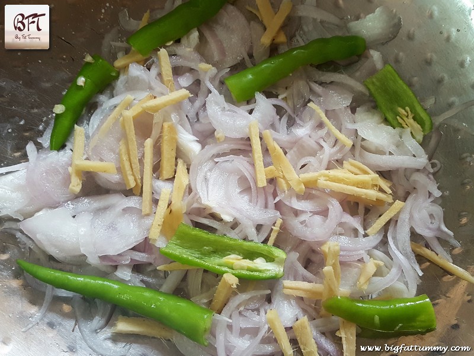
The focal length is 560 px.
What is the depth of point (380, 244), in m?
0.183
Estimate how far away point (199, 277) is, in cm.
17.7
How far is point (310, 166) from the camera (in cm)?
17.9
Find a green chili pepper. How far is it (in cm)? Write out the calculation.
Pixel: (132, 299)
Edge pixels: (16, 261), (210, 326)
Size in the image = √((210 − 16)² + (326 − 261)²) = 205 px
Real size ≈ 6.3 cm
Distance = focal length × real size ÷ size in the image = 560 × 6.3 ÷ 205 = 17.2 cm
